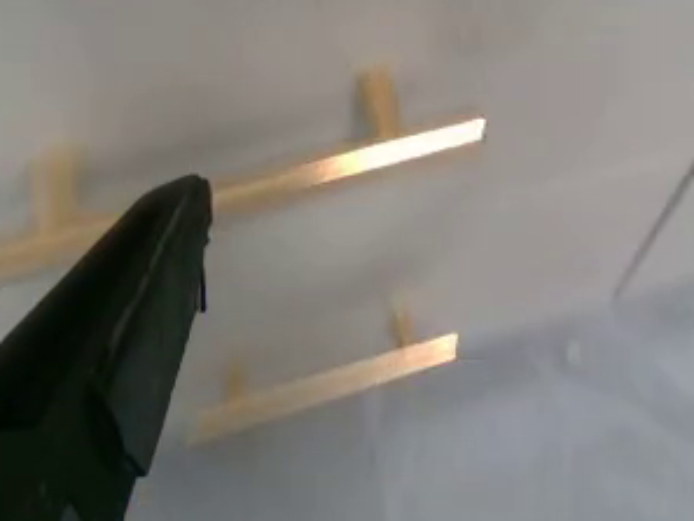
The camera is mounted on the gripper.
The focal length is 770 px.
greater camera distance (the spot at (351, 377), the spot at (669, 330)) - the spot at (669, 330)
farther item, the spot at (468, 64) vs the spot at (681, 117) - the spot at (681, 117)
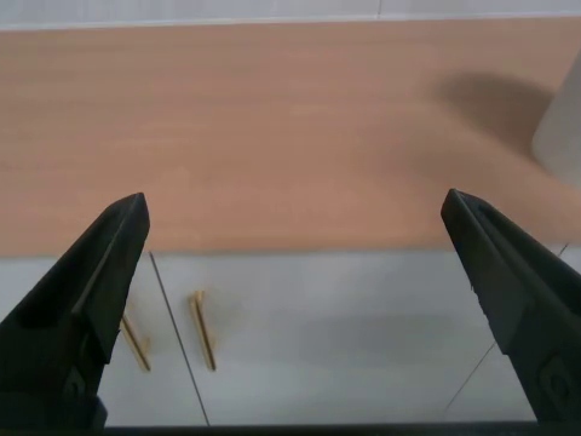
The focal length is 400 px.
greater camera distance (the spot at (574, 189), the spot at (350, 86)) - the spot at (350, 86)
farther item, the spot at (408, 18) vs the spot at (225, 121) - the spot at (408, 18)
